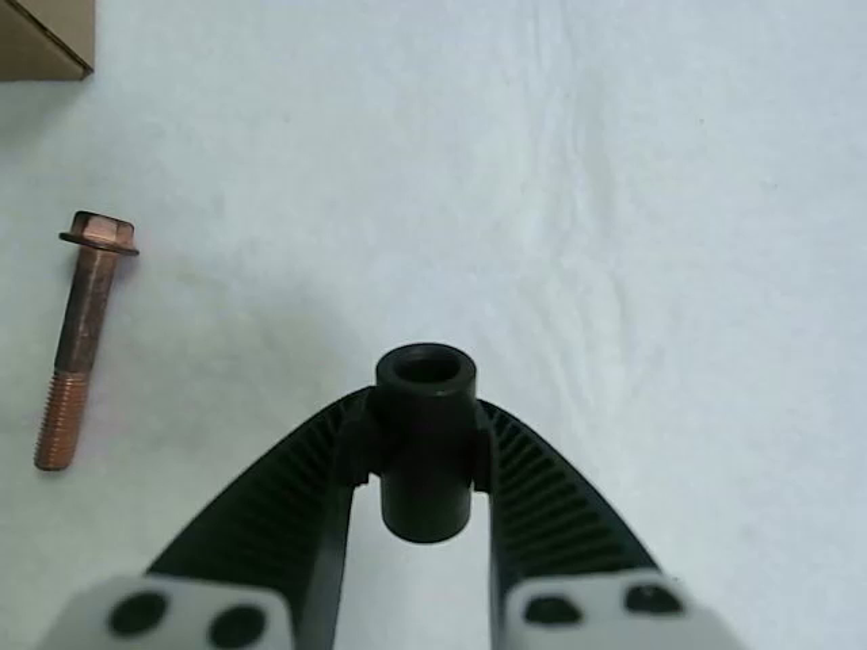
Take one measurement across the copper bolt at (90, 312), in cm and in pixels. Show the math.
Real size ≈ 6.9 cm
Edge pixels: (75, 449), (102, 216)
Size in the image = √((102 − 75)² + (449 − 216)²) = 235 px
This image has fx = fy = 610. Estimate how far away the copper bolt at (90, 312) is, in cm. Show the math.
Depth = focal length × real size ÷ size in the image = 610 × 6.9 ÷ 235 = 17.9 cm
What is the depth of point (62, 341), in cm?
17.5
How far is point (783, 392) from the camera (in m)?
0.180
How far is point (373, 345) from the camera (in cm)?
18.2
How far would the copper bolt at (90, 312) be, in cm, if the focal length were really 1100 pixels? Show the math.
Depth = focal length × real size ÷ size in the image = 1100 × 6.9 ÷ 235 = 32.3 cm
